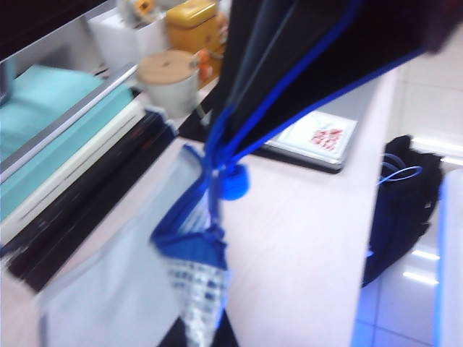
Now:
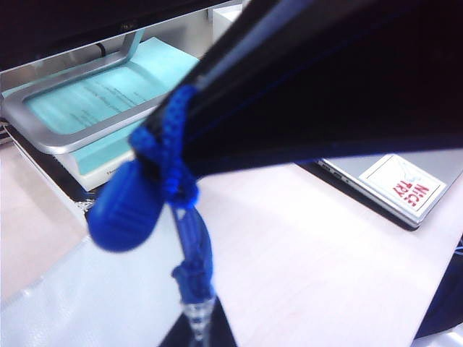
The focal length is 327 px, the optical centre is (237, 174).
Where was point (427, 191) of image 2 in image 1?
[342, 132]
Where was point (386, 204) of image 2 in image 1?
[308, 156]
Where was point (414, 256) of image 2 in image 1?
[345, 194]
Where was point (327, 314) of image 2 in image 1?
[283, 275]
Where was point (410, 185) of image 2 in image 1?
[325, 132]
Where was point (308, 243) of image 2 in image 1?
[249, 217]
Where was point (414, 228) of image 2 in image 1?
[337, 169]
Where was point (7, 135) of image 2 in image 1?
out of view
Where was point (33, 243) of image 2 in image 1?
out of view
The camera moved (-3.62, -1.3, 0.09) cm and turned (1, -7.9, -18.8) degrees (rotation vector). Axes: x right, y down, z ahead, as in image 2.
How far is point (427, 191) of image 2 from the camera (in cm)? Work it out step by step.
In image 1: (342, 132)
Lens distortion: small
Without the rotation = (342, 132) rotated by (-1, 7.9, 18.8) degrees = (401, 181)
Disparity in x = 401 - 427 = -26 px
Pixels from centre = 401 - 237 = 164 px
Depth = (focal length * move right - pixels from centre * move ahead) / disparity = (327 * (-3.62) - 164 * 0.09) / (-26) = (-1183.74 - 14.76) / (-26) = -1198.5 / (-26) = 46.1 cm
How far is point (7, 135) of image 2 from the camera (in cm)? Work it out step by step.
In image 1: out of view, so can't triangulate
Depth by eye: about 49.0 cm
